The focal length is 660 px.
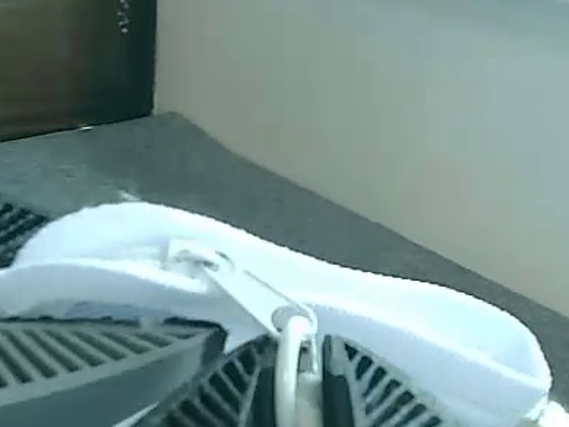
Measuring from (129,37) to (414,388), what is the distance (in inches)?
31.47

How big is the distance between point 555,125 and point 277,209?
26.8 cm

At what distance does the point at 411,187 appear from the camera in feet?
1.990

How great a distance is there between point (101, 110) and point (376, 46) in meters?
0.404

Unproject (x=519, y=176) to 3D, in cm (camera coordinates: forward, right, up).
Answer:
(52.6, 19.3, 3.1)

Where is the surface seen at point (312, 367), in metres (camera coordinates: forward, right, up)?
(0.117, 0.005, -0.027)

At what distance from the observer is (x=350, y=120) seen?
64.2 centimetres

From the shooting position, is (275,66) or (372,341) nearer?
(372,341)

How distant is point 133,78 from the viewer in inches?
33.92

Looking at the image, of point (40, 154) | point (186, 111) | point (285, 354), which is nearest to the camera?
point (285, 354)

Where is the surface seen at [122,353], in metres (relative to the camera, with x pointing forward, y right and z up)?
(0.121, -0.029, -0.025)

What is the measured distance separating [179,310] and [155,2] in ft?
2.477

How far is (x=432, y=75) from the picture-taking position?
0.564m

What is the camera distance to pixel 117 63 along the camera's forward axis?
0.844 metres

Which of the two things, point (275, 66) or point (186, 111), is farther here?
point (186, 111)

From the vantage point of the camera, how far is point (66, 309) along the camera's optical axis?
124 millimetres

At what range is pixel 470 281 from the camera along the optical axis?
55.8cm

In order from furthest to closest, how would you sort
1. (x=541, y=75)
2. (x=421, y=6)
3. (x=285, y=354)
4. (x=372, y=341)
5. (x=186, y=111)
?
(x=186, y=111) > (x=421, y=6) > (x=541, y=75) > (x=372, y=341) > (x=285, y=354)

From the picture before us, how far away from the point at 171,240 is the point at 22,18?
2.378 feet

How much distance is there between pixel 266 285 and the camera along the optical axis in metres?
0.131

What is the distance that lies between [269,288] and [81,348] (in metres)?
0.036

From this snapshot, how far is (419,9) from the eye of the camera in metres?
0.559

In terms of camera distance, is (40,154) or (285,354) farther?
(40,154)
